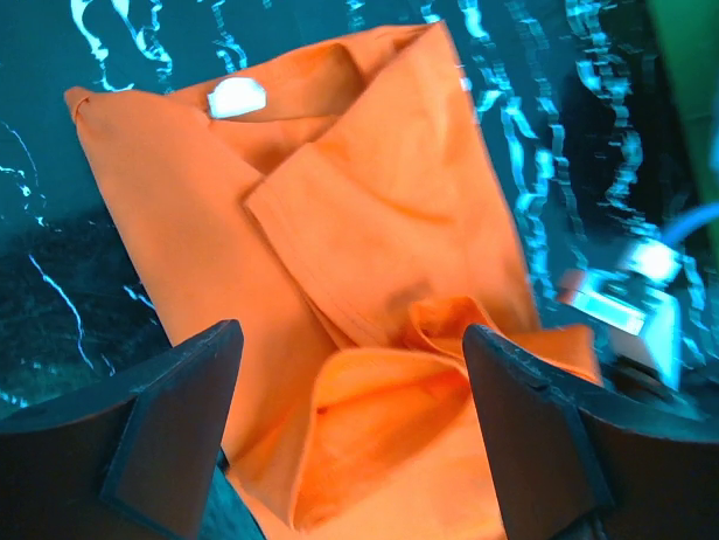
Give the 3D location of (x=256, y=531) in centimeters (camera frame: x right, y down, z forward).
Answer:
(-5.3, 13.5, 23.0)

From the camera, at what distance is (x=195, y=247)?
20.6 centimetres

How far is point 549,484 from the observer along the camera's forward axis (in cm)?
8.8

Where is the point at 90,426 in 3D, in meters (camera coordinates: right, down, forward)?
(-0.041, 0.024, 0.068)

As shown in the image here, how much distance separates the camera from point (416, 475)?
25.1cm

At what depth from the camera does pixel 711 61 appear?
0.36m

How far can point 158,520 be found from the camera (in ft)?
0.29

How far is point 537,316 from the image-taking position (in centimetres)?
30.6

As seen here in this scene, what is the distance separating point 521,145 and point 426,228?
116 millimetres

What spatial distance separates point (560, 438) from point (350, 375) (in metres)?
0.14

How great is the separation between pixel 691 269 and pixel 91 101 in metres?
0.48

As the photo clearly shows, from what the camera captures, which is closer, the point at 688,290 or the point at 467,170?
the point at 467,170

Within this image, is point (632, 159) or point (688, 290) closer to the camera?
point (632, 159)

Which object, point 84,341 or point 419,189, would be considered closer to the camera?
point 84,341

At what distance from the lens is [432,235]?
25.7 cm

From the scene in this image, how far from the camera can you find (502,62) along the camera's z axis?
309 mm

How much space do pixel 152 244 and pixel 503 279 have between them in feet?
0.67
